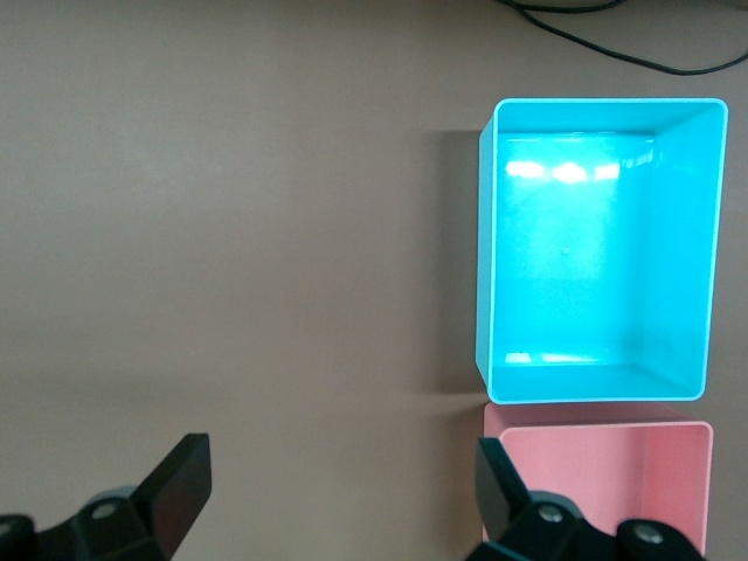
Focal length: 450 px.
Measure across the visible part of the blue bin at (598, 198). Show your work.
True size ~ 31.7 cm
Edges: (598, 400), (603, 99)
Size in the image = sqrt((603 - 598)**2 + (400 - 99)**2) = 301 px
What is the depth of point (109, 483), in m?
0.595
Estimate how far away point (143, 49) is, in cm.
53.2
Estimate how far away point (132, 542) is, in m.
0.094
